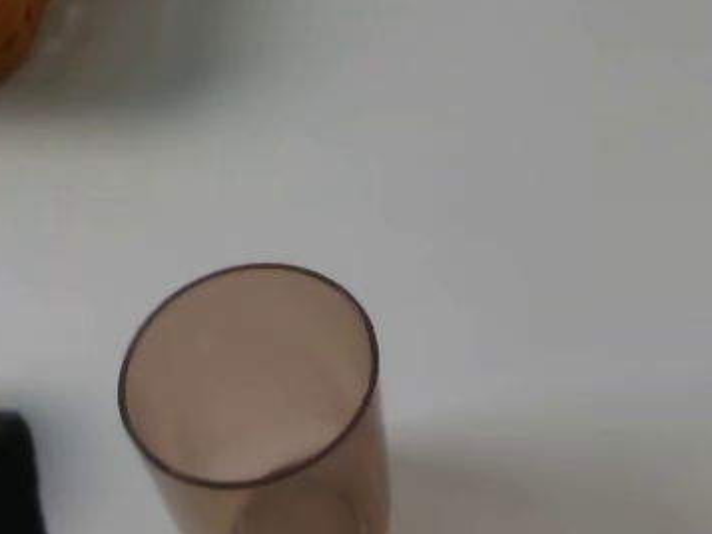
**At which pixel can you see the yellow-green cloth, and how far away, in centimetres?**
no yellow-green cloth visible

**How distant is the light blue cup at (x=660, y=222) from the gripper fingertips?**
no light blue cup visible

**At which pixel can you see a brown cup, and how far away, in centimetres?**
(x=254, y=431), 40.5 cm

